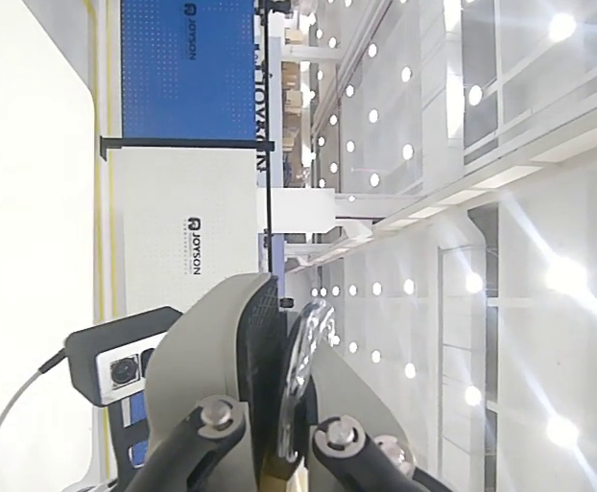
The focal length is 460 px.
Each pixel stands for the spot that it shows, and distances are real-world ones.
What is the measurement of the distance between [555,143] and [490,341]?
2885 mm

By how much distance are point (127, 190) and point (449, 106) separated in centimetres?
512.9

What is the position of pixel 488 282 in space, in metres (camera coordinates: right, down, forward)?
(2.887, 0.553, 7.002)

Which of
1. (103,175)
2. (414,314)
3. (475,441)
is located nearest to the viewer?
(103,175)

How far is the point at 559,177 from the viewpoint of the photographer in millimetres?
6705

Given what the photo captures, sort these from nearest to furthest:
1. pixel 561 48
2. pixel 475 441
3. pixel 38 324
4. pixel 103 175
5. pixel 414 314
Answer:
pixel 38 324
pixel 103 175
pixel 561 48
pixel 475 441
pixel 414 314

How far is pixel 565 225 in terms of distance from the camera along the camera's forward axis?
21.505ft

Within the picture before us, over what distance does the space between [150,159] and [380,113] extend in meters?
5.205

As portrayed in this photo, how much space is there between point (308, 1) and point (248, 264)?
5.987 meters

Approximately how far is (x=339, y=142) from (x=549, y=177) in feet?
10.618

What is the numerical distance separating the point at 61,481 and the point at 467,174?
6.948 m

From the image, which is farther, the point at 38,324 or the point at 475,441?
the point at 475,441

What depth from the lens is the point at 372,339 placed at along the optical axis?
8.078 metres

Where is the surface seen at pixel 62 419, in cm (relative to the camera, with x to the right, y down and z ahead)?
(-31.1, 22.5, 56.5)

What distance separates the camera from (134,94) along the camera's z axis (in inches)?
132.92

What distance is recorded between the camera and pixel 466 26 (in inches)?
271.67

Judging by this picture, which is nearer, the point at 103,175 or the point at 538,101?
the point at 103,175

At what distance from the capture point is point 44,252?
1.730ft

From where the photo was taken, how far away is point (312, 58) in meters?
7.510

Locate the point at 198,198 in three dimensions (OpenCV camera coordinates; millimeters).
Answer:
(-716, -337, 3358)

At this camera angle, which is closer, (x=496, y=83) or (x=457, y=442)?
(x=496, y=83)

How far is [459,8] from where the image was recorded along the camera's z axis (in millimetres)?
6956

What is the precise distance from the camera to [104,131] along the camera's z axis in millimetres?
3300
